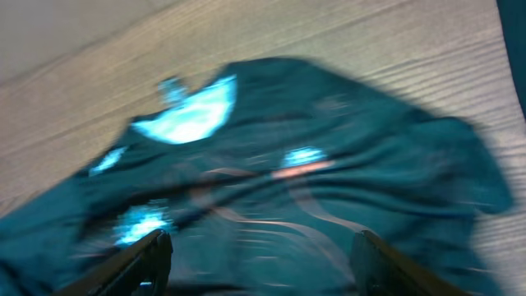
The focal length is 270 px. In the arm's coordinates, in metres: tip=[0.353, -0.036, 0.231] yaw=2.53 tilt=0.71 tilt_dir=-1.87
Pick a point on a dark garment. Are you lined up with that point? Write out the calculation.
Dark garment: pixel (399, 178)
Spot straight below the gripper: (312, 222)
Offset right in the picture ≈ 0.101 m
Offset up in the picture ≈ 0.051 m
Picture right, in the arm's axes = (cos(yaw), sin(yaw)) = (cos(2.53), sin(2.53)) = (-0.819, 0.574)
Picture up, in the arm's axes = (-sin(yaw), cos(yaw)) = (-0.574, -0.819)
Move = offset right · picture right + offset up · picture up = 0.101 · (-0.819, 0.574) + 0.051 · (-0.574, -0.819) = (-0.112, 0.016) m
Target = tip + move = (0.353, -0.036) + (-0.112, 0.016) = (0.241, -0.020) m
Distance to move = √((-0.112)² + 0.016²) = 0.113 m
Lined up (within 0.02 m)? 0.113 ≥ 0.02, so no
